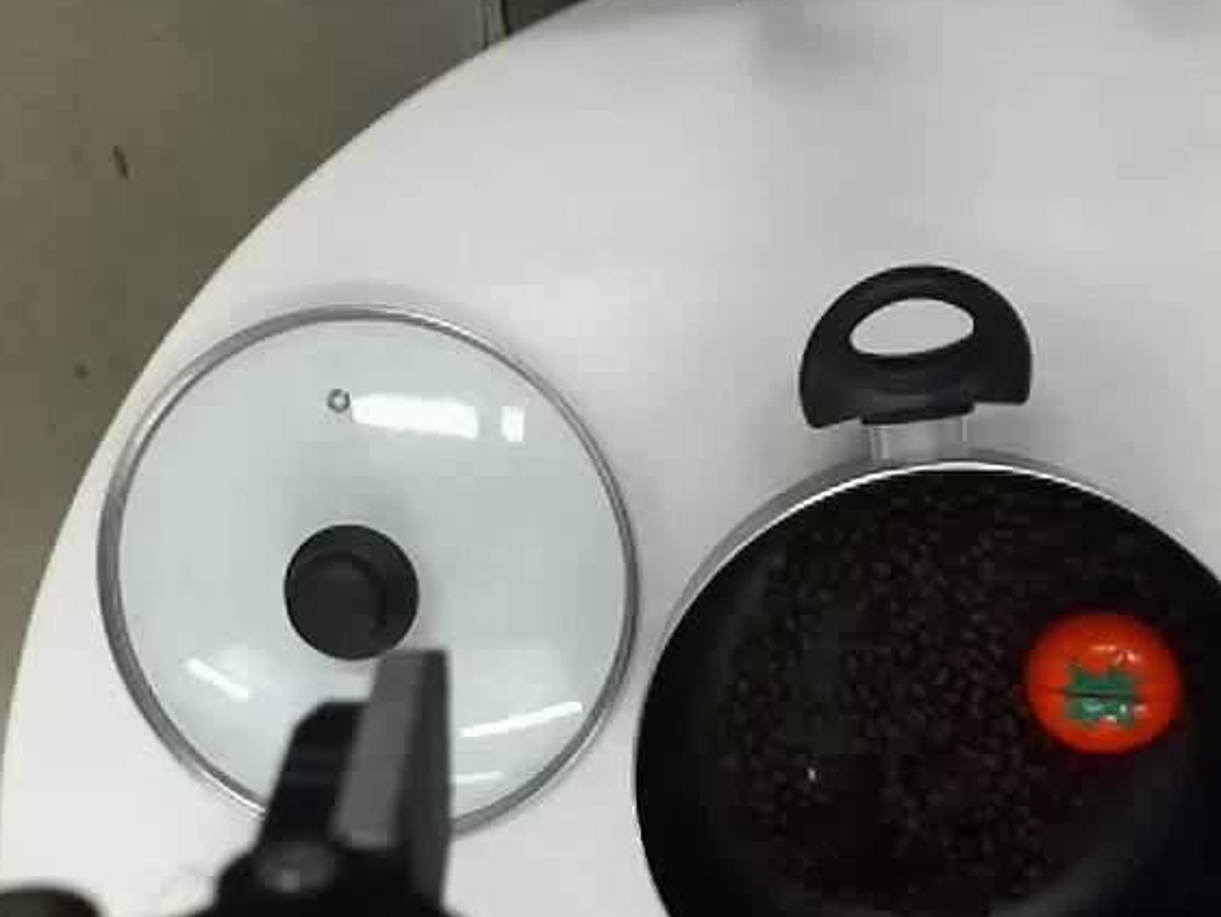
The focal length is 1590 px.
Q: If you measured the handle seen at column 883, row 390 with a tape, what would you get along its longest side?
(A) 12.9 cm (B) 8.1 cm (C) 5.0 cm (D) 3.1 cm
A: B
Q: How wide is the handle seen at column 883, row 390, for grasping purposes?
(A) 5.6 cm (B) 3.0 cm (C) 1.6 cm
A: A
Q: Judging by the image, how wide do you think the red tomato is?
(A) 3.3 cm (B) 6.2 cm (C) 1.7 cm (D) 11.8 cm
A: B
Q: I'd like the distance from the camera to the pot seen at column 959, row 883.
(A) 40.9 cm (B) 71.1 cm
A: B
